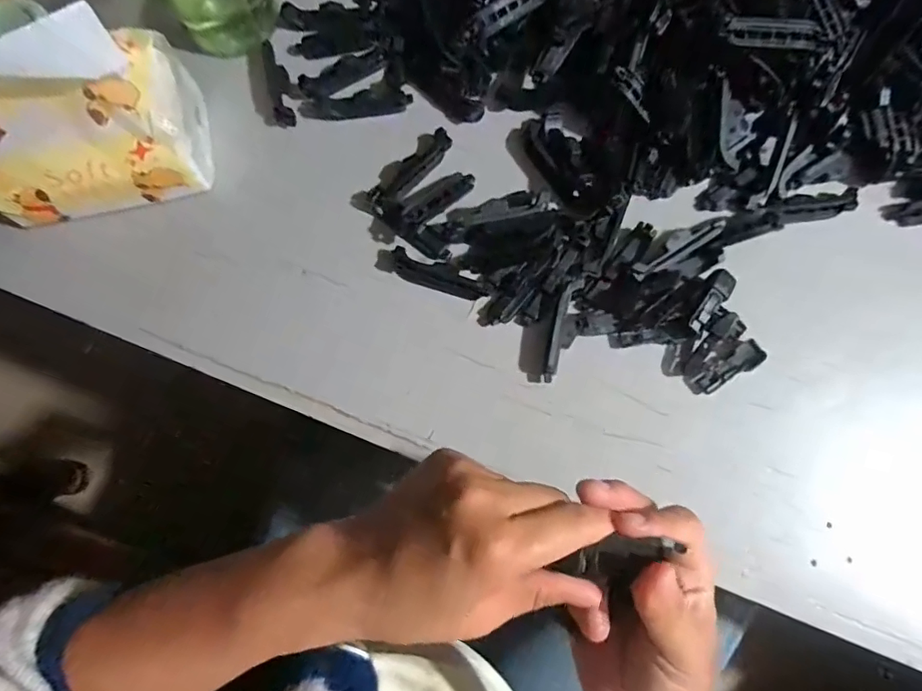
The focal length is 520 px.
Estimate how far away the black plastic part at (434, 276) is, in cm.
37.4
